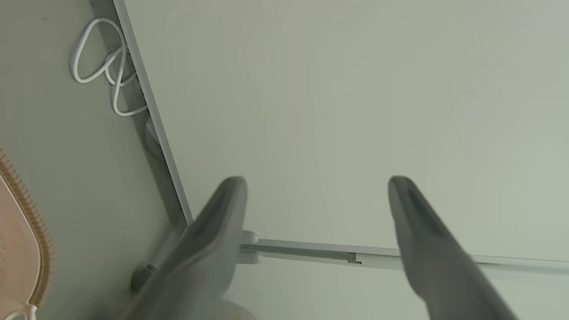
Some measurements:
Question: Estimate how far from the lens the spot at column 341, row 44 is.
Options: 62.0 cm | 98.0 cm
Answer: 62.0 cm

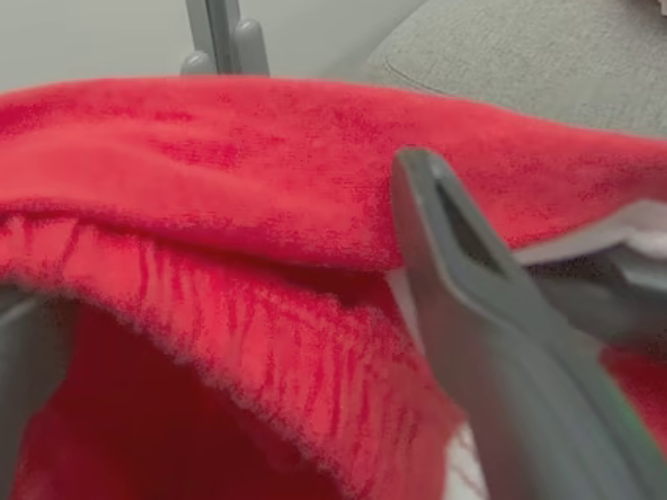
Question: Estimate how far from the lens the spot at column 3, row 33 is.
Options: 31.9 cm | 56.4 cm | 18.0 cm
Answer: 56.4 cm

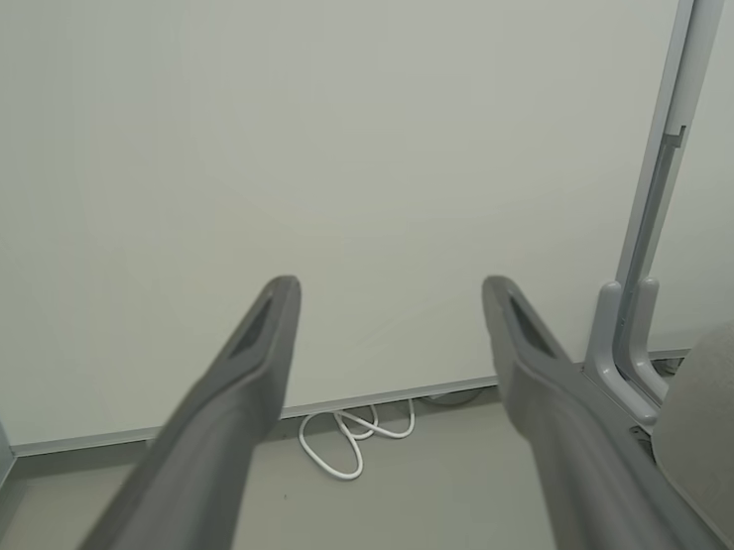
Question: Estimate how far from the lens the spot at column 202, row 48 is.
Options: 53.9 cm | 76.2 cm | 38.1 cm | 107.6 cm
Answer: 53.9 cm

